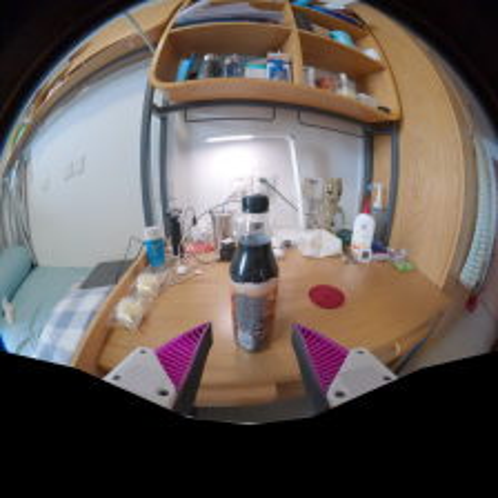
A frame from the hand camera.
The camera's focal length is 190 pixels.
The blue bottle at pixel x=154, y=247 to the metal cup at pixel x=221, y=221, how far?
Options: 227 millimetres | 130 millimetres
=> 227 millimetres
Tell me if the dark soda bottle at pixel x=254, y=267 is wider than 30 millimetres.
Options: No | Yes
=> Yes
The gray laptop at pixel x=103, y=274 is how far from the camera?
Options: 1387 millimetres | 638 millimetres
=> 638 millimetres
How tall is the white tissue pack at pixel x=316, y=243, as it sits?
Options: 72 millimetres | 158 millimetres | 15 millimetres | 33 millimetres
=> 72 millimetres
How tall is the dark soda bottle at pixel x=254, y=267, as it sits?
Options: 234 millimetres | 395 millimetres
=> 234 millimetres
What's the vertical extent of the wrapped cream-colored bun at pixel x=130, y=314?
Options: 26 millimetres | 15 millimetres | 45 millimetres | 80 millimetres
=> 45 millimetres
